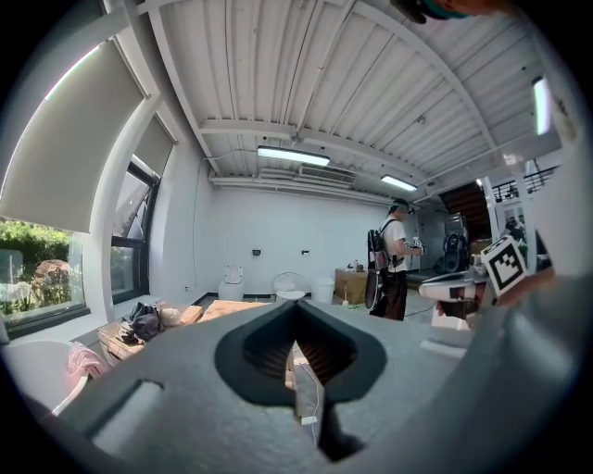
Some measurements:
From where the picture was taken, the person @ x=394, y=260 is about 1.33 m away.
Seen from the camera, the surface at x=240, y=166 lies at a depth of 2.90 m.
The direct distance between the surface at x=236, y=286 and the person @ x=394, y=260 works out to 2.58 m.
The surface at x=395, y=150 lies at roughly 2.11 m from the camera.
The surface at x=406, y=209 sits 1.40 m from the camera.
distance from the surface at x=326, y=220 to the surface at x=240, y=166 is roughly 2.50 m
